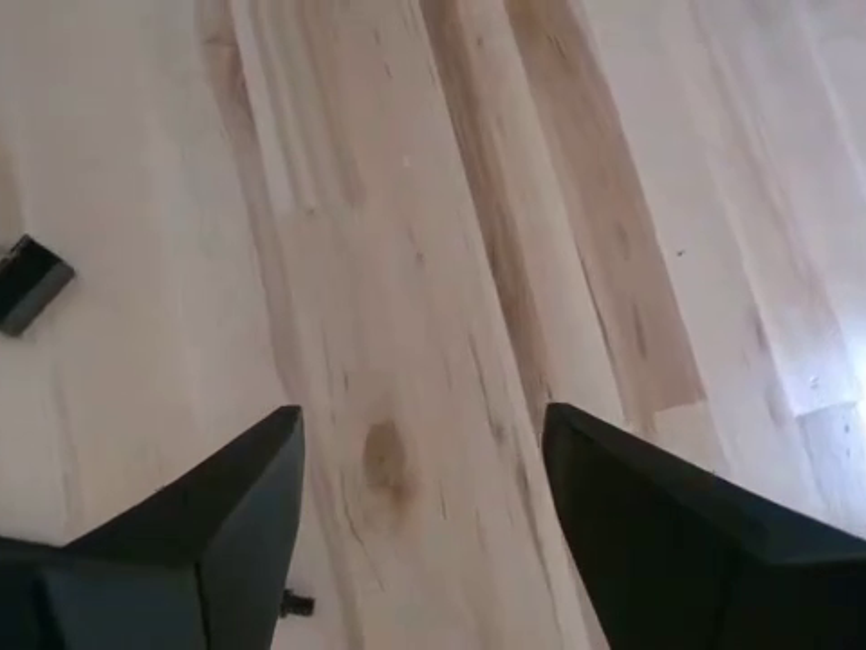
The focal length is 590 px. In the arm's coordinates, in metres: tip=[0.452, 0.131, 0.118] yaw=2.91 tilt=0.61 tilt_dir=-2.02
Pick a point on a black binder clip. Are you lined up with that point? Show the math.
Black binder clip: pixel (9, 286)
Going straight down, the gripper lands at: (354, 443)
Gap right in the image ≈ -0.124 m
Gap up in the image ≈ 0.052 m
Image right, in the arm's axes = (cos(yaw), sin(yaw)) = (cos(2.91), sin(2.91)) = (-0.973, 0.230)
Image up, in the arm's axes = (-sin(yaw), cos(yaw)) = (-0.230, -0.973)
Move = gap right · image right + gap up · image up = -0.124 · (-0.973, 0.230) + 0.052 · (-0.230, -0.973) = (0.109, -0.079) m
Goal = tip + move = (0.452, 0.131) + (0.109, -0.079) = (0.561, 0.052) m
Length of the move = √(0.109² + (-0.079)²) = 0.135 m
Lined up (within 0.02 m)? 0.135 ≥ 0.02, so no
